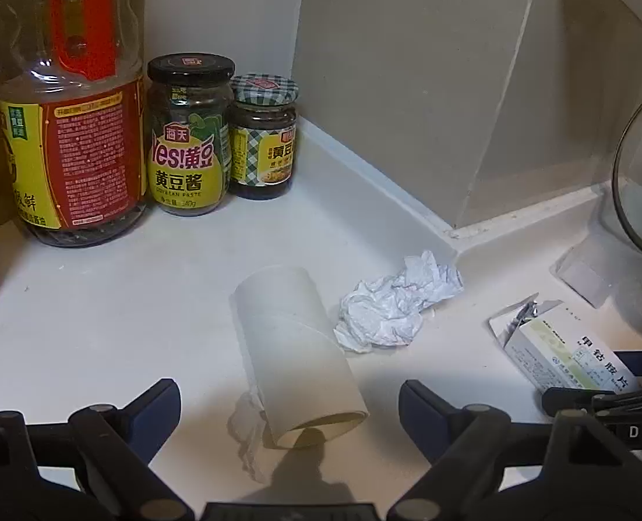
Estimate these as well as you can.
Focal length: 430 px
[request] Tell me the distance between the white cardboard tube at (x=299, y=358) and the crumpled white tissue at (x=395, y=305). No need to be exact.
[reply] About 72 mm, straight-line.
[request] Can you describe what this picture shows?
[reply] A black gripper reaches over a white counter corner where an empty cardboard roll and a crumpled paper lie near some jars, a bottle and a small box.
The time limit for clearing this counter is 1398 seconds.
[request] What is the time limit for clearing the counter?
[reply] The time limit is 1398 seconds.
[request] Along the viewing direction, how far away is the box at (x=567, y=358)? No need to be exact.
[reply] 256 mm from the camera.
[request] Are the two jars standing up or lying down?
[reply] Standing upright
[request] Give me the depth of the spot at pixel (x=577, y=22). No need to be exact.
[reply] About 222 mm.
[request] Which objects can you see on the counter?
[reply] There is a large bottle with a red handle, two jars, a cardboard tube, a crumpled piece of white paper and a small white box.
